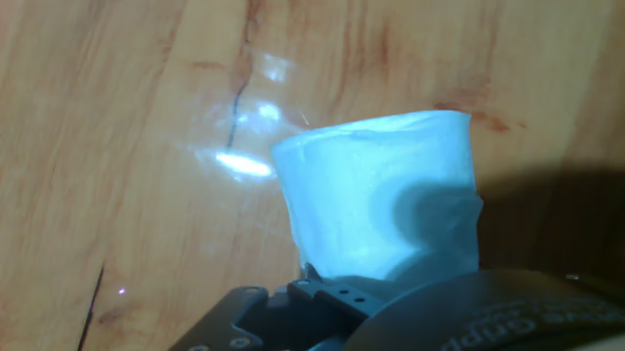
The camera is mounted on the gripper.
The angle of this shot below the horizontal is 89°.
